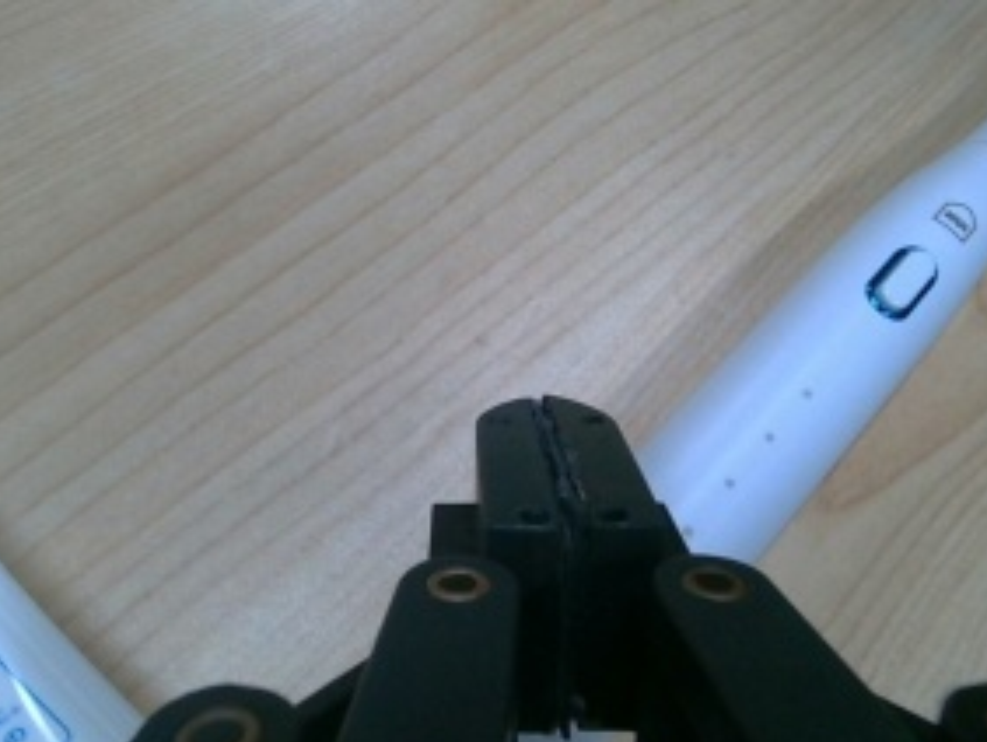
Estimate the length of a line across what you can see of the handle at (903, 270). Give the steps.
Physical size ≈ 2.2 cm
Edge pixels: (851, 227), (953, 313)
Apparent size = √((953 - 851)² + (313 - 227)²) = 133 px
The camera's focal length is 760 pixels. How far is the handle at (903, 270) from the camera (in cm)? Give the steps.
Distance from the camera = focal length · physical size / apparent size = 760 · 2.2 / 133 = 12.6 cm
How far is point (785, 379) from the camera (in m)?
0.119
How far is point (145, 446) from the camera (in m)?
0.134
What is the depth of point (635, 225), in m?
0.155
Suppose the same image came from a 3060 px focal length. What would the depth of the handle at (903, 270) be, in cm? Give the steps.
Distance from the camera = focal length · physical size / apparent size = 3060 · 2.2 / 133 = 50.6 cm
